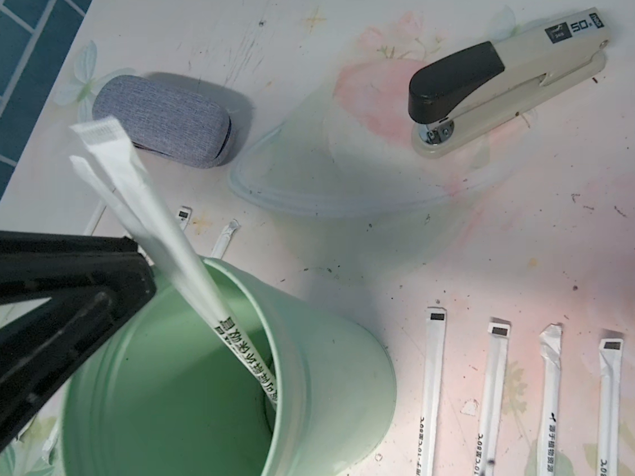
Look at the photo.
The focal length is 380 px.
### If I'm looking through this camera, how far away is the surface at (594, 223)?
about 24.2 cm

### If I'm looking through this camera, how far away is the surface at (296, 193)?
about 35.6 cm

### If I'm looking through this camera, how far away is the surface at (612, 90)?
about 26.5 cm

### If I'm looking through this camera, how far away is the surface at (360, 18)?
about 38.9 cm

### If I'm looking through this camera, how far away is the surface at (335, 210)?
about 33.4 cm

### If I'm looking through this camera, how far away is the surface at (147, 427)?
about 20.0 cm

